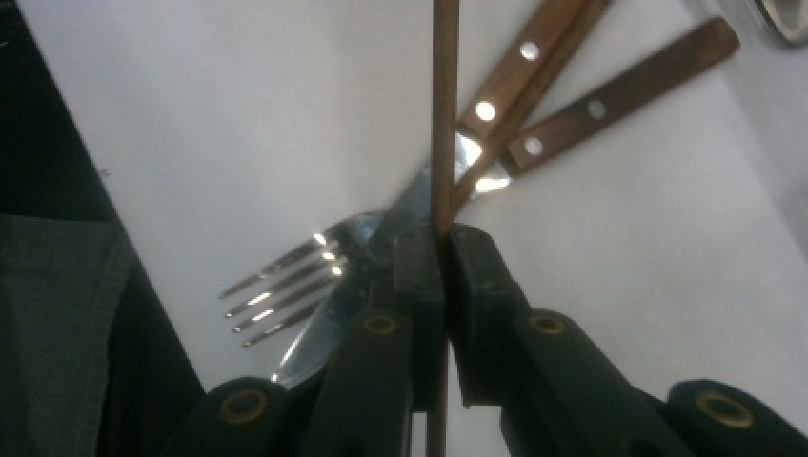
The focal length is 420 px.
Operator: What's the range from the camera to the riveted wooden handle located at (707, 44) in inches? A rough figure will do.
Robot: about 6 in
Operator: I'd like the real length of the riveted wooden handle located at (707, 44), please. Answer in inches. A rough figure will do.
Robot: about 4 in
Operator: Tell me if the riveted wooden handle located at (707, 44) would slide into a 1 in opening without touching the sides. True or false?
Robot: true
